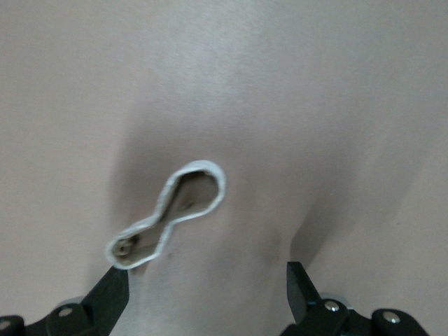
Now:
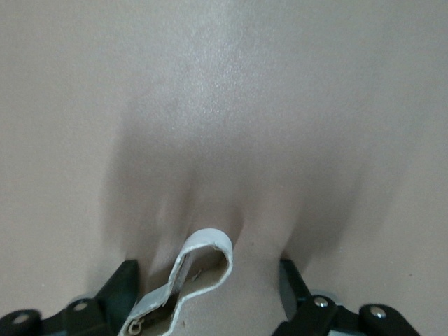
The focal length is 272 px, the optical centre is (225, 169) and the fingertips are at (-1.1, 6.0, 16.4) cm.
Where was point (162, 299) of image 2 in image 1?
[151, 221]
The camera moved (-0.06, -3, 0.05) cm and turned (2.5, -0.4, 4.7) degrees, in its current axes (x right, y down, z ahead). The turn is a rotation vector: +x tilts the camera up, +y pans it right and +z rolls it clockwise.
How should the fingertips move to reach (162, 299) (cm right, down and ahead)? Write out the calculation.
Match in image 1: (151, 221)
Lens distortion: small
With the camera's turn undone = (151, 221) rotated by (-2.5, 0.4, -4.7) degrees = (157, 239)
Parallax in y = 239 − 299 = -60 px
Pixels from centre = 239 − 169 = 70 px
Depth = (focal length × move down − pixels from centre × move ahead) ÷ parallax = (272 × (-3) − 70 × 0.05) ÷ (-60) = (-816 − 3.5) ÷ (-60) = -819.5 ÷ (-60) = 13.7 cm
Right of the camera = (x − centre x) × depth ÷ focal length = (162 − 225) × 13.7 ÷ 272 = -3.2 cm
Down from the camera = (y − centre y) × depth ÷ focal length = (299 − 169) × 13.7 ÷ 272 = 6.5 cm
Offset = (right, down, depth) − fingertips = (-3.2, 6.5, 13.7) − (-1.1, 6.0, 16.4) = (-2.1, 0.5, -2.7) cm
Between the fingers? maybe
